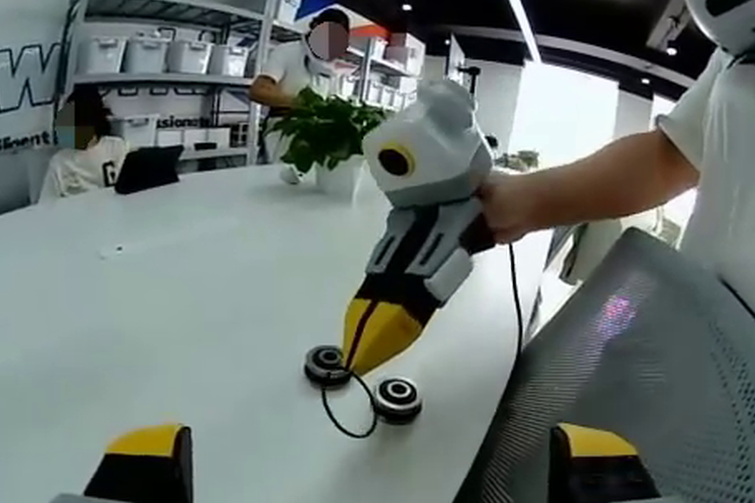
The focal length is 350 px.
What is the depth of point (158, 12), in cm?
160.4
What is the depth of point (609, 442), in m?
0.083
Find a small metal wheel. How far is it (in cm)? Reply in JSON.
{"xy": [399, 405], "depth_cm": 26.0}
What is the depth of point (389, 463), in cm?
22.5
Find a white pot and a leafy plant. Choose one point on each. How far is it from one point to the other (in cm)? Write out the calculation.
White pot: at (340, 181), depth: about 96.6 cm
Leafy plant: at (326, 131), depth: about 88.8 cm
Difference in the image plane: about 12.8 cm
Depth difference = 96.6 - 88.8 = 7.8 cm
Straight-line distance = sqrt(difference in the image plane^2 + depth difference^2) = sqrt(12.8^2 + 7.8^2) = 15.0 cm
